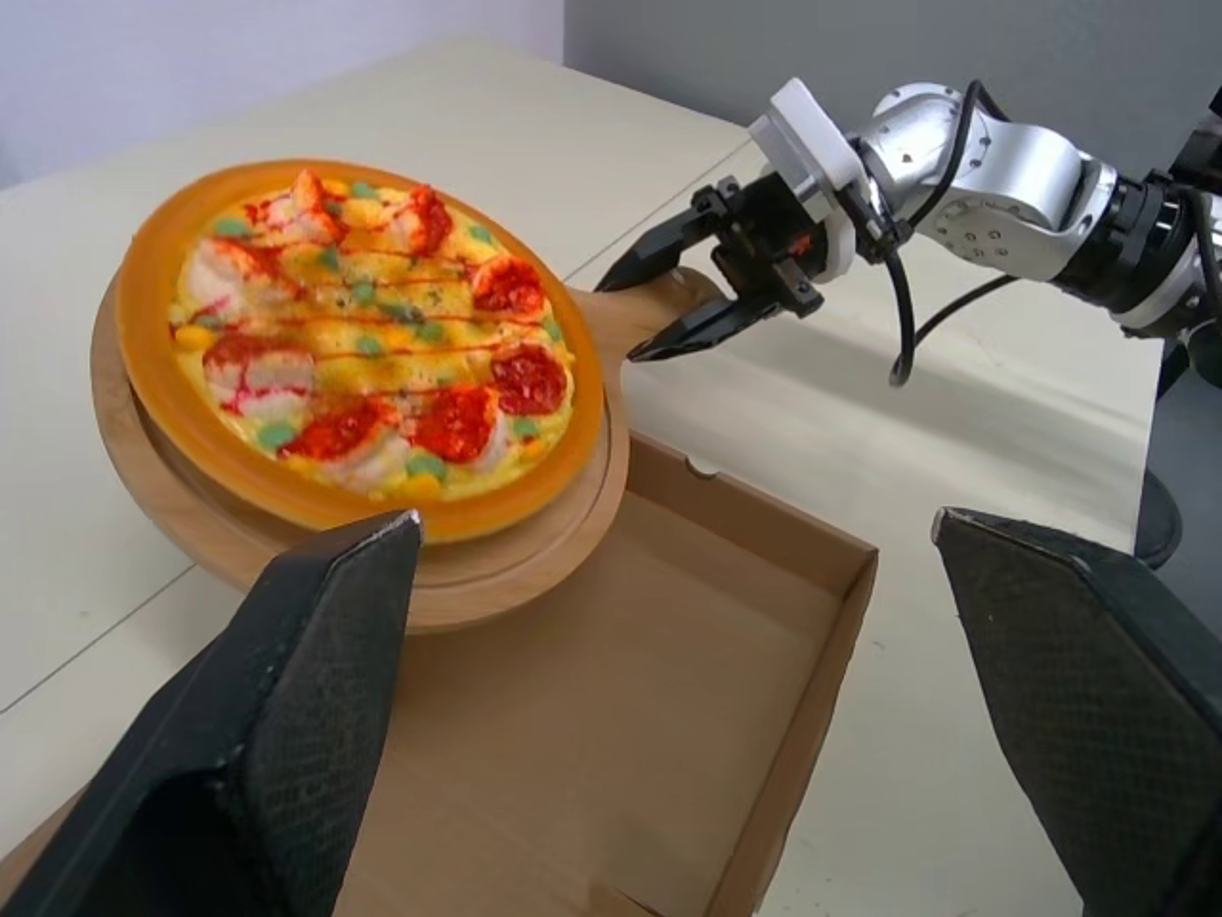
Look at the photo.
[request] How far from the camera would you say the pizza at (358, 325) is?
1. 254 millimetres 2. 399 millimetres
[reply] 1
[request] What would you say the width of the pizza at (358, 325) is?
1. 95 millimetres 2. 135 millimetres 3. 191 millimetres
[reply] 2
